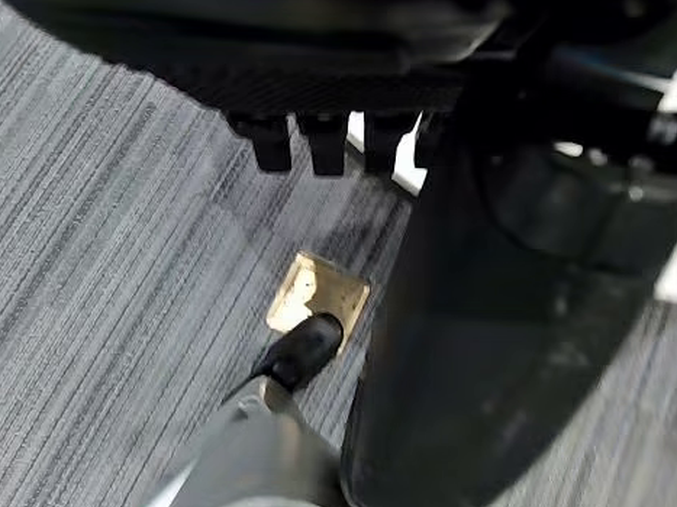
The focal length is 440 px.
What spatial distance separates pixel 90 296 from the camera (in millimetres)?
608

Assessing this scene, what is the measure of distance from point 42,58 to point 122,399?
19.38 inches

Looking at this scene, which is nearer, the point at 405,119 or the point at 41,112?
the point at 405,119

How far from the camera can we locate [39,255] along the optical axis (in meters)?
0.610

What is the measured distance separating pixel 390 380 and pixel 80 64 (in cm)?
75.0

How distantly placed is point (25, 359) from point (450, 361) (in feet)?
2.264

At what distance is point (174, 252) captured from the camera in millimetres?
622

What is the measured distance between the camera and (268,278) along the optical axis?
627 millimetres

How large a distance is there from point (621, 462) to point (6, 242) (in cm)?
92.6

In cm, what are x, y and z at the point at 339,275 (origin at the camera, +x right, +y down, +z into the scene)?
(0.4, 3.3, 63.5)

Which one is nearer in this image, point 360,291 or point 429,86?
point 429,86

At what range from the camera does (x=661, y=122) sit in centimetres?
4.9

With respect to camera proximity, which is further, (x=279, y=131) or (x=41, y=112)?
(x=41, y=112)

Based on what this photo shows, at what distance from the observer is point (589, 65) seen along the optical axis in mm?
50

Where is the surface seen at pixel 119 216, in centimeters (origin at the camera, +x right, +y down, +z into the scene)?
(-30.1, -5.1, 62.3)

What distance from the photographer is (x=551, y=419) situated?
57 millimetres

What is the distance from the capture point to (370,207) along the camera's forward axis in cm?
65.2
